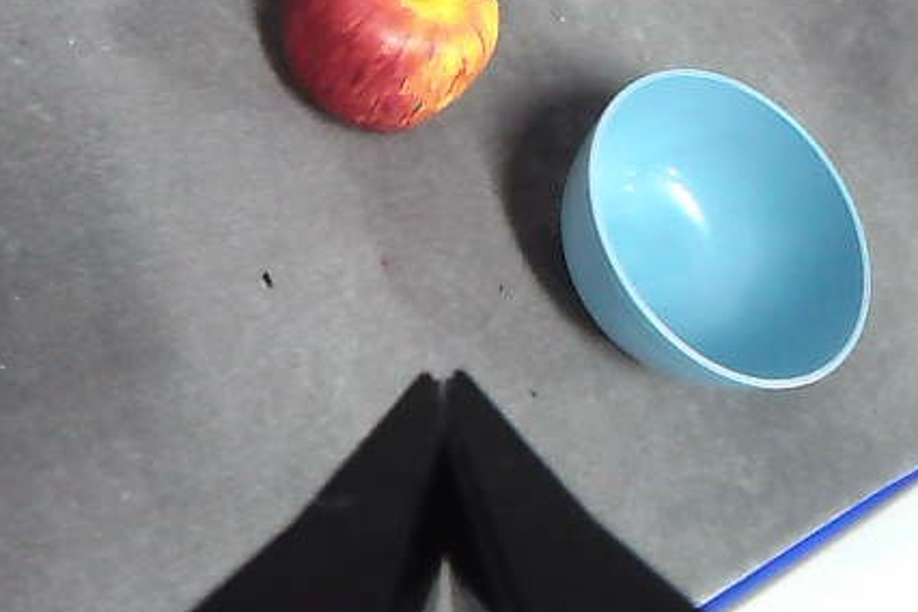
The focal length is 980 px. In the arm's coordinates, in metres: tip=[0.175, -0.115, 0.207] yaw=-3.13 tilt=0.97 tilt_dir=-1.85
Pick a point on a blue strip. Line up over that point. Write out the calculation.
Blue strip: at (766, 572)
Going straight down, the gripper lands at: (182, 605)
Offset right in the picture ≈ 0.211 m
Offset up in the picture ≈ 0.023 m
Picture right, in the arm's axes = (cos(yaw), sin(yaw)) = (cos(-3.13), sin(-3.13)) = (-1.000, -0.012)
Picture up, in the arm's axes = (-sin(yaw), cos(yaw)) = (0.012, -1.000)
Move = offset right × picture right + offset up × picture up = 0.211 × (-1.000, -0.012) + 0.023 × (0.012, -1.000) = (-0.211, -0.026) m
Goal = tip + move = (0.175, -0.115) + (-0.211, -0.026) = (-0.036, -0.141) m
Length of the move = √((-0.211)² + (-0.026)²) = 0.213 m
Lined up already (within 0.02 m)? 0.213 ≥ 0.02, so no
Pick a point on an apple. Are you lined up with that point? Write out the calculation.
Apple: at (393, 16)
Going straight down, the gripper lands at: (182, 605)
Offset right in the picture ≈ 0.032 m
Offset up in the picture ≈ 0.170 m
Picture right, in the arm's axes = (cos(yaw), sin(yaw)) = (cos(-3.13), sin(-3.13)) = (-1.000, -0.012)
Picture up, in the arm's axes = (-sin(yaw), cos(yaw)) = (0.012, -1.000)
Move = offset right × picture right + offset up × picture up = 0.032 × (-1.000, -0.012) + 0.170 × (0.012, -1.000) = (-0.030, -0.170) m
Goal = tip + move = (0.175, -0.115) + (-0.030, -0.170) = (0.145, -0.285) m
Length of the move = √((-0.030)² + (-0.170)²) = 0.173 m
Lined up (within 0.02 m)? 0.173 ≥ 0.02, so no
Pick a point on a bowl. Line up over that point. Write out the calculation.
Bowl: at (714, 235)
Going straight down, the gripper lands at: (182, 605)
Offset right in the picture ≈ 0.197 m
Offset up in the picture ≈ 0.150 m
Picture right, in the arm's axes = (cos(yaw), sin(yaw)) = (cos(-3.13), sin(-3.13)) = (-1.000, -0.012)
Picture up, in the arm's axes = (-sin(yaw), cos(yaw)) = (0.012, -1.000)
Move = offset right × picture right + offset up × picture up = 0.197 × (-1.000, -0.012) + 0.150 × (0.012, -1.000) = (-0.195, -0.152) m
Goal = tip + move = (0.175, -0.115) + (-0.195, -0.152) = (-0.020, -0.267) m
Length of the move = √((-0.195)² + (-0.152)²) = 0.247 m
Lined up already (within 0.02 m)? 0.247 ≥ 0.02, so no
